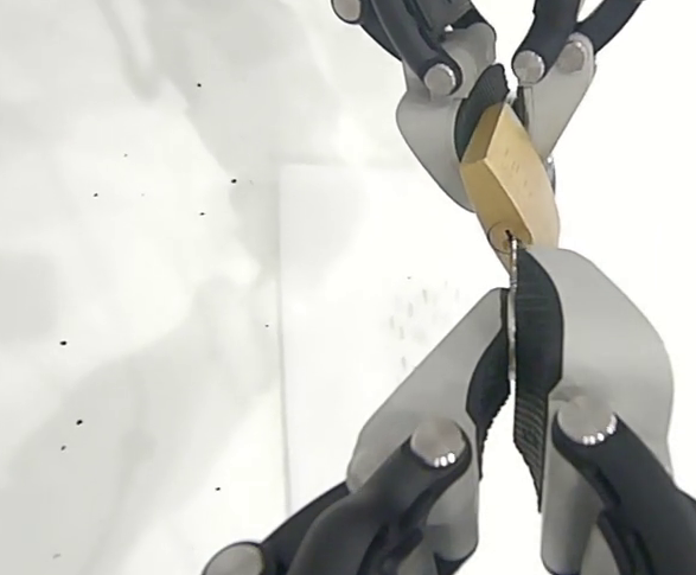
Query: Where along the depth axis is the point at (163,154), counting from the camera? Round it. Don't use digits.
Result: Twenty-seven centimetres.
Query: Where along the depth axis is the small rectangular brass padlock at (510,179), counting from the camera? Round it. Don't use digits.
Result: Fifteen centimetres.
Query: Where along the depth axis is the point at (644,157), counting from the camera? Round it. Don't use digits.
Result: Thirty-nine centimetres.
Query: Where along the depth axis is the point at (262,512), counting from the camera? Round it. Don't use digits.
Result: Thirty centimetres.
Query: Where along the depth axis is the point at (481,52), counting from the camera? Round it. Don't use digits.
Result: Sixteen centimetres.
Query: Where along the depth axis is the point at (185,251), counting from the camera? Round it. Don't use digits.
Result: Twenty-eight centimetres.
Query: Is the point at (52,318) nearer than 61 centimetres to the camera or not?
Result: Yes.
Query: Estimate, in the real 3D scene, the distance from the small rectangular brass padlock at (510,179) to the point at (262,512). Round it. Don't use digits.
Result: Twenty-three centimetres.
